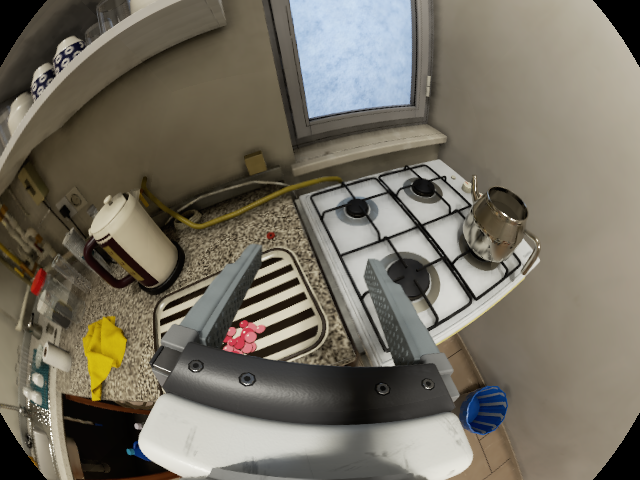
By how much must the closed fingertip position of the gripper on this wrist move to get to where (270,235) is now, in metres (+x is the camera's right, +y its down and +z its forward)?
(-0.117, -0.028, 0.362)

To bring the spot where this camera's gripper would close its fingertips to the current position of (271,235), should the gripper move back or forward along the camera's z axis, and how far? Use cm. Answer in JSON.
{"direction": "forward", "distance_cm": 36.1}

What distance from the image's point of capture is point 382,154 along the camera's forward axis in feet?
2.451

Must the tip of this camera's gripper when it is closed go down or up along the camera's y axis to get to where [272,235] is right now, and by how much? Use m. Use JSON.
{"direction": "up", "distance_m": 0.028}

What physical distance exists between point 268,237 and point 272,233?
0.58 inches

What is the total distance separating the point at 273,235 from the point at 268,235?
0.044 ft

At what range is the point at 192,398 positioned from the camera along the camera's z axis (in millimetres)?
37

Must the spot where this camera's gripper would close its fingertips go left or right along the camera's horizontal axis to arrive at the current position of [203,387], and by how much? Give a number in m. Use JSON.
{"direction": "left", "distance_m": 0.025}

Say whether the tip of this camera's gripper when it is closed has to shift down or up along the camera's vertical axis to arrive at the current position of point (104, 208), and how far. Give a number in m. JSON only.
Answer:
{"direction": "up", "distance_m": 0.089}

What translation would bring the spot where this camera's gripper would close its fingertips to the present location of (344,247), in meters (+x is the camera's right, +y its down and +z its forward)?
(0.061, 0.001, 0.334)

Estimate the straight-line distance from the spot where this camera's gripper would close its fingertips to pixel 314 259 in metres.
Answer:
0.310

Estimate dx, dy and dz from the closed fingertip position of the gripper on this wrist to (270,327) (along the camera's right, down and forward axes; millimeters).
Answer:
(-89, 148, 215)

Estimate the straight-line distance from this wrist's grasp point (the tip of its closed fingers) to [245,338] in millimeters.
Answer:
299

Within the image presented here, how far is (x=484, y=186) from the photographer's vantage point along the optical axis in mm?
636

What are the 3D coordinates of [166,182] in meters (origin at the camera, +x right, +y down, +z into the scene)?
(-0.474, -0.177, 0.545)

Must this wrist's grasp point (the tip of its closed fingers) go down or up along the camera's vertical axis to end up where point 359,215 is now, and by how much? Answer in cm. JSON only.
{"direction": "up", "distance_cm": 7.9}

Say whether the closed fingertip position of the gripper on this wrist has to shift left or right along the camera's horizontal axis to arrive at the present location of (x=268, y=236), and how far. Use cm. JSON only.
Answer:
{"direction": "left", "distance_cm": 12.2}

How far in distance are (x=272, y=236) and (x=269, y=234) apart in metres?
0.012

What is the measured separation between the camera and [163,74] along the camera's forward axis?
32.9cm

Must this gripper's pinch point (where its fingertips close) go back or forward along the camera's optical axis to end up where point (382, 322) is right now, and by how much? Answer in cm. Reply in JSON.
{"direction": "back", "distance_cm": 5.2}
